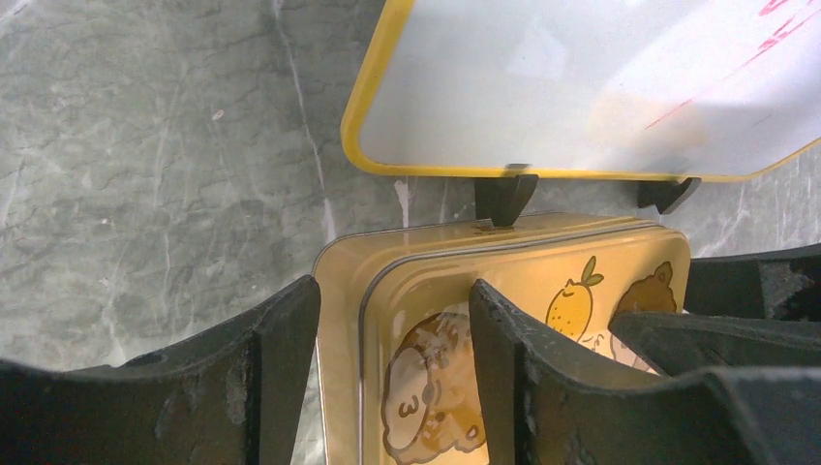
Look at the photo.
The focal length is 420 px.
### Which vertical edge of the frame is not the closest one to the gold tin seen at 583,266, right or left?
left

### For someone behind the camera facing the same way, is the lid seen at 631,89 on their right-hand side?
yes

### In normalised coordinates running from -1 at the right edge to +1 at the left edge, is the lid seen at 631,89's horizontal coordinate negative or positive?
negative

